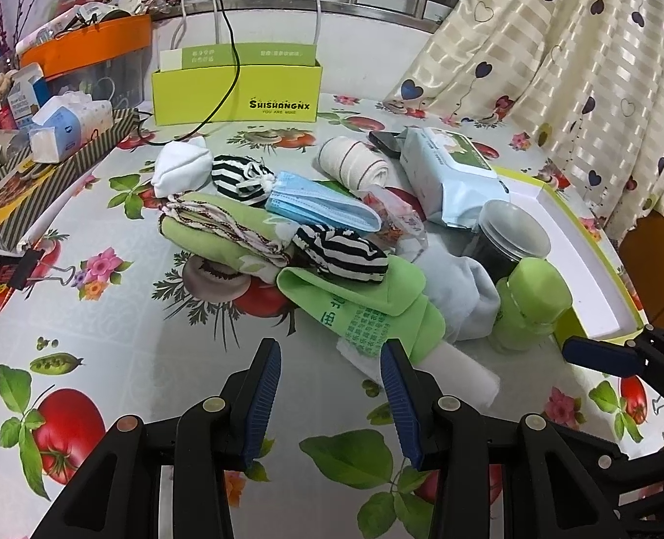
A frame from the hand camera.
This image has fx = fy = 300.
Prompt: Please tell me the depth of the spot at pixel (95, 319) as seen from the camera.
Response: 17cm

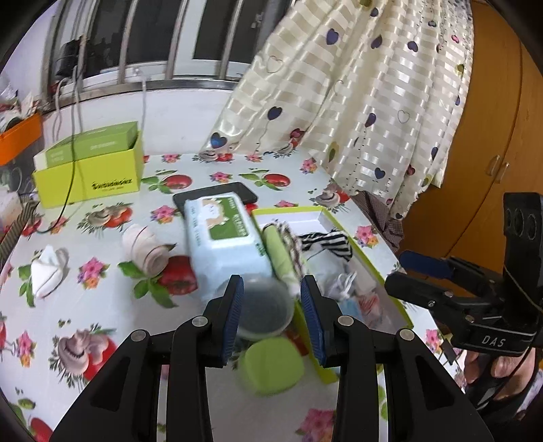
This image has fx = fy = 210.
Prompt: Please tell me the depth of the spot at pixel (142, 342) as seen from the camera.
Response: 6cm

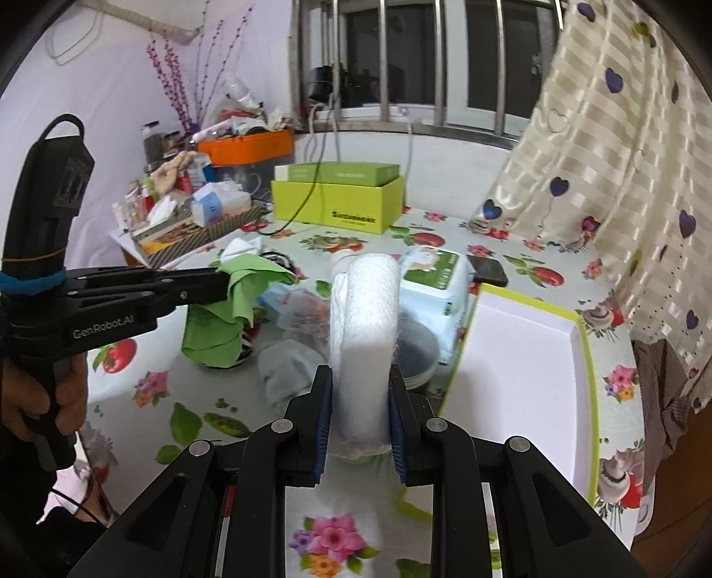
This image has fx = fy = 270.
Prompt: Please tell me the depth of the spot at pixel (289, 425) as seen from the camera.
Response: 8cm

